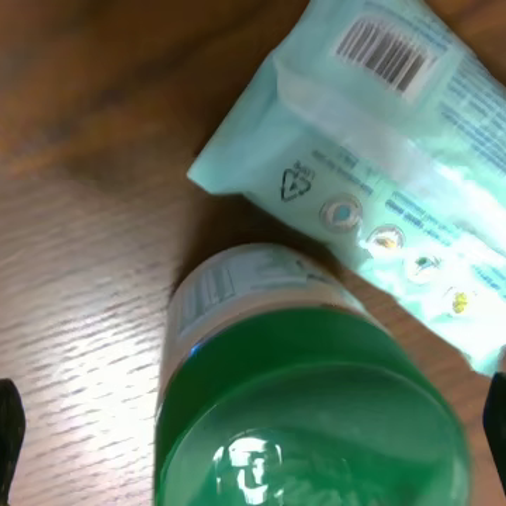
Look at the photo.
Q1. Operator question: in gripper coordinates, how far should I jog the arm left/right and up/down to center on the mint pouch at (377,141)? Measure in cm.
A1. right 3.8 centimetres, up 4.5 centimetres

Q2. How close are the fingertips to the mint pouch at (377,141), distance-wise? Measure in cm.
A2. around 8.6 centimetres

